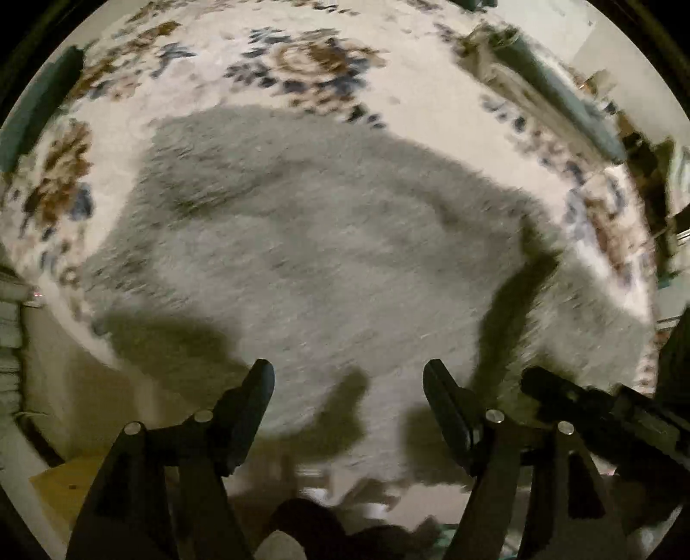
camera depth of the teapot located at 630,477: not visible
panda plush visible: no
the spot at pixel 220,331 depth: 0.156 m
the spot at pixel 311,479 depth from viewpoint: 0.148 m
fluffy grey towel (x, y): 327,241
